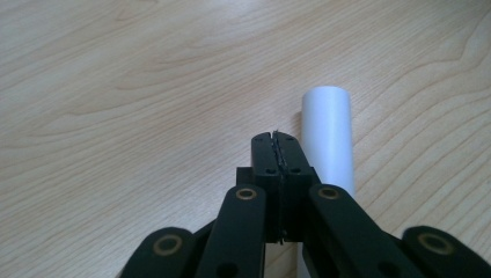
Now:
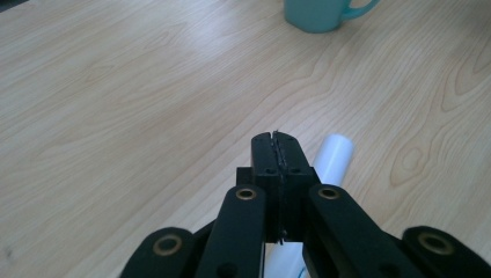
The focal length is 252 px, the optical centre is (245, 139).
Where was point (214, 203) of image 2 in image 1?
hidden
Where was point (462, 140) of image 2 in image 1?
out of view
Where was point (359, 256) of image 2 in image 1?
on the gripper
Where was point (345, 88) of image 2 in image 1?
out of view
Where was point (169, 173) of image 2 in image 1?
hidden
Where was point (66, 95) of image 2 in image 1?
[86, 38]
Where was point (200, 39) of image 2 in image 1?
out of view
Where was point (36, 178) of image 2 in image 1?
[35, 165]
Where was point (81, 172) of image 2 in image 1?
[104, 164]
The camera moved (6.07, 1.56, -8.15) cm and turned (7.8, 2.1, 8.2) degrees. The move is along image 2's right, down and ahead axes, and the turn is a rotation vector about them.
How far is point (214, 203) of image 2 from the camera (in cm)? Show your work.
In image 1: hidden, so can't triangulate
Depth ≈ 19.6 cm
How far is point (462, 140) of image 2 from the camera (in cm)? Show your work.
In image 1: out of view, so can't triangulate
Depth ≈ 21.7 cm
